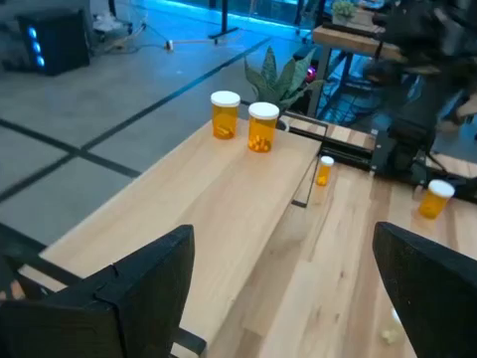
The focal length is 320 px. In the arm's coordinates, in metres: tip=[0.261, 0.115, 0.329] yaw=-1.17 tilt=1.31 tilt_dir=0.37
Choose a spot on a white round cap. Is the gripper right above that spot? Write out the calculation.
White round cap: at (226, 98)
Spot straight below the gripper: below the picture
Gap right in the picture ≈ -0.046 m
Gap up in the picture ≈ 0.405 m
Picture right, in the arm's axes = (cos(yaw), sin(yaw)) = (cos(-1.17), sin(-1.17)) = (0.390, -0.921)
Picture up, in the arm's axes = (-sin(yaw), cos(yaw)) = (0.921, 0.390)
Move = gap right · picture right + gap up · picture up = -0.046 · (0.390, -0.921) + 0.405 · (0.921, 0.390) = (0.355, 0.200) m
Target = tip + move = (0.261, 0.115) + (0.355, 0.200) = (0.616, 0.315) m
Distance to move = √(0.355² + 0.200²) = 0.407 m
Lined up (within 0.02 m)? 0.407 ≥ 0.02, so no
